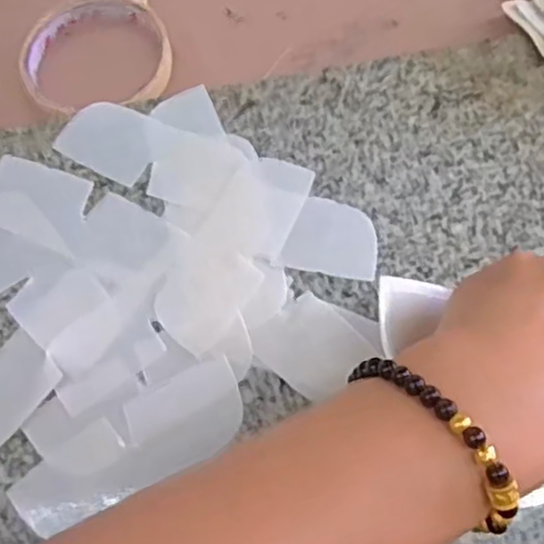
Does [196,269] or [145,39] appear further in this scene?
[145,39]

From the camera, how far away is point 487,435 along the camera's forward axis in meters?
0.186

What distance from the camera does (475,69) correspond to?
14.61 inches

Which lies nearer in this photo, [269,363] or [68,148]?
[269,363]

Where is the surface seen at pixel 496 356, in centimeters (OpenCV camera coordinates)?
(6.7, 2.5, 20.7)

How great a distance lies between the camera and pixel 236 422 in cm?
31.5

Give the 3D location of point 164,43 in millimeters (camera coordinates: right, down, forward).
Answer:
(-64, -136, 405)

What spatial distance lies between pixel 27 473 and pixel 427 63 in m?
0.289

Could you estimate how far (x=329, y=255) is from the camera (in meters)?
0.338

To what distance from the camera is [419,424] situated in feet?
0.629

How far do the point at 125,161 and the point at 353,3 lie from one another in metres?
0.179

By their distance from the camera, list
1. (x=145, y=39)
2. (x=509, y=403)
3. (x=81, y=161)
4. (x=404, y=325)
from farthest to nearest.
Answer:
(x=145, y=39), (x=81, y=161), (x=404, y=325), (x=509, y=403)

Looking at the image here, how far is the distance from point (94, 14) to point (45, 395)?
0.777 ft

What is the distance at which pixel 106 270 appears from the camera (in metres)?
0.339

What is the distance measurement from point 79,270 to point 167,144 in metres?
0.080

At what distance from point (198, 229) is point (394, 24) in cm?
18.3

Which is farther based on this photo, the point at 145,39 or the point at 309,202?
the point at 145,39

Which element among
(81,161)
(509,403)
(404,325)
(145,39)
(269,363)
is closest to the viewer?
(509,403)

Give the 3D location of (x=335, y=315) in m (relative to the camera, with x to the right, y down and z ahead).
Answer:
(0.030, 0.021, 0.329)

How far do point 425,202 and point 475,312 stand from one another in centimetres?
12.9

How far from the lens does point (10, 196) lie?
35.3 centimetres

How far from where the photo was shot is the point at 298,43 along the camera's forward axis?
0.411 m

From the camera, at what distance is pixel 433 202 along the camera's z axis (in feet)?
1.137
